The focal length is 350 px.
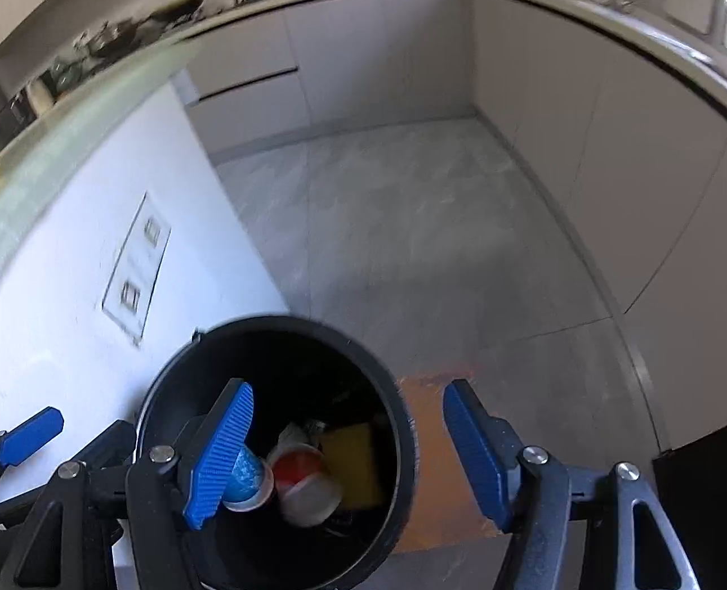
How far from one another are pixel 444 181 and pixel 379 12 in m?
0.808

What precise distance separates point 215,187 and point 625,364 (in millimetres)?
1152

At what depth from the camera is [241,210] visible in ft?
4.565

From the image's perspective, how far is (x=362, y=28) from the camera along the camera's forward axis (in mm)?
1162

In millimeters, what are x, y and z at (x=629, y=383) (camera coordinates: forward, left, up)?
(756, -773, -252)

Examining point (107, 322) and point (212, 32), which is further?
point (212, 32)

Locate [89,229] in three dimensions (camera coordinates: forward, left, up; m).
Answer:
(0.266, 0.277, 0.068)

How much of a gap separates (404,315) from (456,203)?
517 mm

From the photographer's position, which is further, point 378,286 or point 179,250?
point 378,286

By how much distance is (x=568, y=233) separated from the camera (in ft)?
3.381

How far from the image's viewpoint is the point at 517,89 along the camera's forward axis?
1.048m

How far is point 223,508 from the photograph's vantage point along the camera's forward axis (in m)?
0.285

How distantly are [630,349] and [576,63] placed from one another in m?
0.817

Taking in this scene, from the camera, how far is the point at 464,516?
0.348 m

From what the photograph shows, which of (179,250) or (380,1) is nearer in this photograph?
(179,250)

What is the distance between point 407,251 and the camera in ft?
3.727

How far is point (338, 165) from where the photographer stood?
1.473m

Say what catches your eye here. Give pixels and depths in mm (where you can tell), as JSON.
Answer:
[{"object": "red cup", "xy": [304, 481], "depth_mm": 310}, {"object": "grey floor", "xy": [428, 223], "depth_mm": 1198}, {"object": "blue cup", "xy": [248, 478]}]
